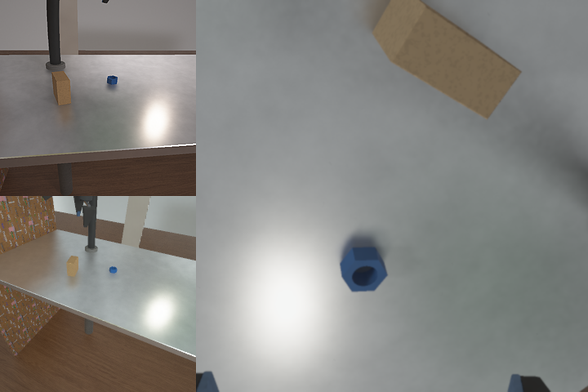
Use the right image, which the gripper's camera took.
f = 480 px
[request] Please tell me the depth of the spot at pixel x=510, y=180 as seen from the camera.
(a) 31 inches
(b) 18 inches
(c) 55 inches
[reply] (b)
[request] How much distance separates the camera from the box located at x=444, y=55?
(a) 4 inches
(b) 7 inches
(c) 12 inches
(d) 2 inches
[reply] (c)
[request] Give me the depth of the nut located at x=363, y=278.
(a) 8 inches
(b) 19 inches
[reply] (b)
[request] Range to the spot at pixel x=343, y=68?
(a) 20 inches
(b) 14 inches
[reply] (b)
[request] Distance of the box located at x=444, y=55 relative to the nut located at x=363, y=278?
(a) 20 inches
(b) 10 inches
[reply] (b)
